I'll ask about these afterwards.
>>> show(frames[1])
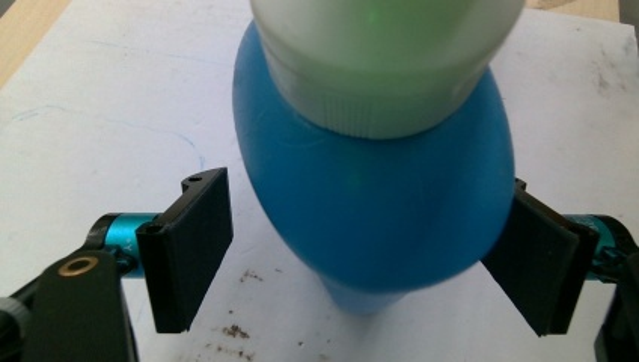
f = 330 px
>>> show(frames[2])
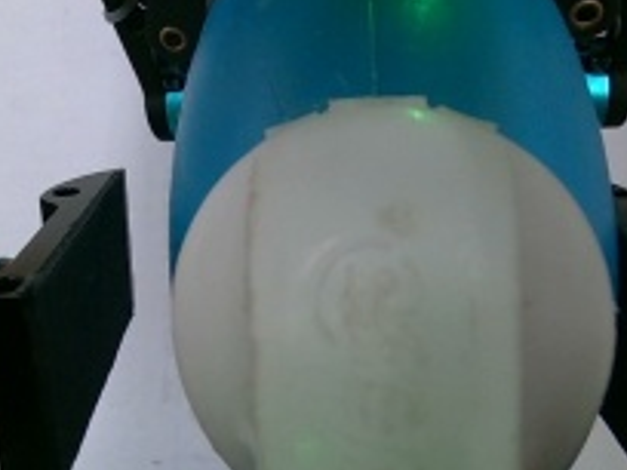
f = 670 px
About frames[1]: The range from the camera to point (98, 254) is 6.8 cm.
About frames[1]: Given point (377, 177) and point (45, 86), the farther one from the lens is point (45, 86).
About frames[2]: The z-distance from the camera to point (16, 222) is 40.9 cm.
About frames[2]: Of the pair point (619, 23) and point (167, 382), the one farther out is point (167, 382).
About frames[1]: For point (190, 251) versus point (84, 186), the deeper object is point (84, 186).
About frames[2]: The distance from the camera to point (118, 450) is 40.1 cm.
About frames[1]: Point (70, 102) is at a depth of 26.4 cm.
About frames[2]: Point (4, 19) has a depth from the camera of 41.1 cm.
